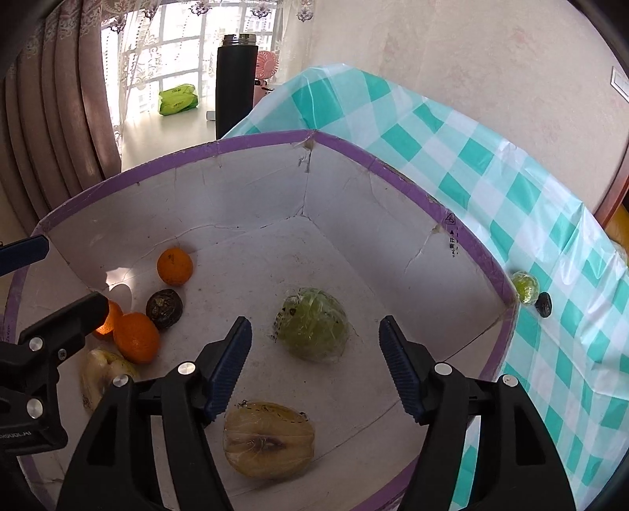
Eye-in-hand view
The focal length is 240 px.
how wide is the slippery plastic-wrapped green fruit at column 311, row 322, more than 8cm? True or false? false
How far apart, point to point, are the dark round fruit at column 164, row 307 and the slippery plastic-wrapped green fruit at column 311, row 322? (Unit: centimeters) 13.0cm
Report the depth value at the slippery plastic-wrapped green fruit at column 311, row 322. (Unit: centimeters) 18.0cm
